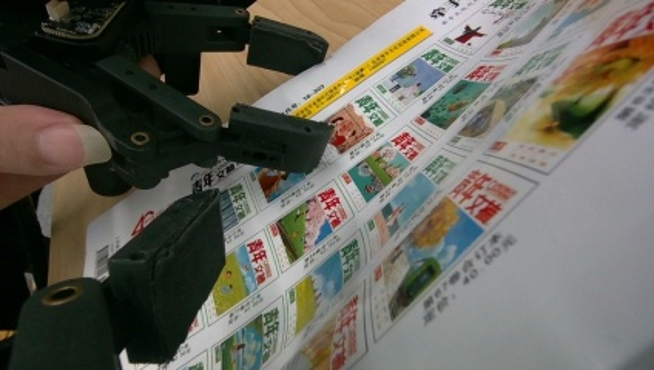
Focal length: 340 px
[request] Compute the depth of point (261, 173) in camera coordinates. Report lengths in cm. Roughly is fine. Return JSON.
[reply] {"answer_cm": 16}
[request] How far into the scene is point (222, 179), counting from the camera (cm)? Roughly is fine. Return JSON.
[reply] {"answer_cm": 17}
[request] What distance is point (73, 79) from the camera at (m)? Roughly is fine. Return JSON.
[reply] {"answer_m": 0.11}
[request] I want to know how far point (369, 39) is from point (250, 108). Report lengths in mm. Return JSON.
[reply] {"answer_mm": 81}
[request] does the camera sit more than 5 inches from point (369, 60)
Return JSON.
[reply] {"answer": true}
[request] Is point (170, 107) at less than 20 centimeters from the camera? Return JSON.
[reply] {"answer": true}
